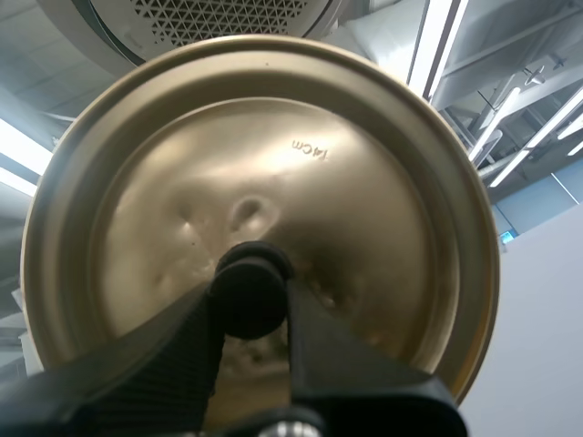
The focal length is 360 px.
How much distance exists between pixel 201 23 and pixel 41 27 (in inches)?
21.32

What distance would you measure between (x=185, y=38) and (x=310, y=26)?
21.4cm

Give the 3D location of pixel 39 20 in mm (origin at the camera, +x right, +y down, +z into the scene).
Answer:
(-602, -460, 819)

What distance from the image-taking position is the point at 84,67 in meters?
0.977

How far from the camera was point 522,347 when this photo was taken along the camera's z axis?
45.3 centimetres

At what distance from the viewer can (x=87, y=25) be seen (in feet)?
1.742

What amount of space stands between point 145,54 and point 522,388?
775mm

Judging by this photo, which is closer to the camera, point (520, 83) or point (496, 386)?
point (496, 386)

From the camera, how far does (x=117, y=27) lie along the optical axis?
55.6 centimetres

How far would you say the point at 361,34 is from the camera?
45.01 inches

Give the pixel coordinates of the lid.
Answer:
(274, 182)

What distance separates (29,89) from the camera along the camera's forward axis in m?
0.971

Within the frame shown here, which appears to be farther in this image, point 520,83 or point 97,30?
point 520,83

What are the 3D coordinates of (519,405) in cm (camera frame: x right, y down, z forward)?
(28.5, 24.2, 45.1)

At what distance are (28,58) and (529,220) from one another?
3396 mm

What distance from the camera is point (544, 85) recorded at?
1695mm

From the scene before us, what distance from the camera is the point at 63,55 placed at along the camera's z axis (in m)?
0.917
